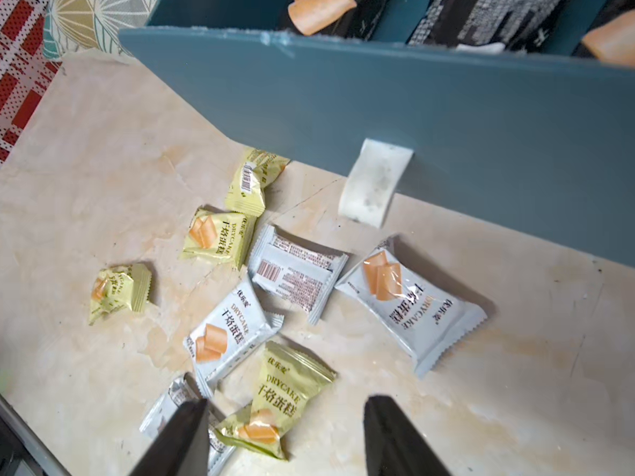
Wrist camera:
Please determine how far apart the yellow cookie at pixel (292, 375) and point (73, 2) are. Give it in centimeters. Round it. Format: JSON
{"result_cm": 41}

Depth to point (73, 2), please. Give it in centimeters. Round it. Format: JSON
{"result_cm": 34}

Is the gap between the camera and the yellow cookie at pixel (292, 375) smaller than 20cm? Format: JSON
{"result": false}

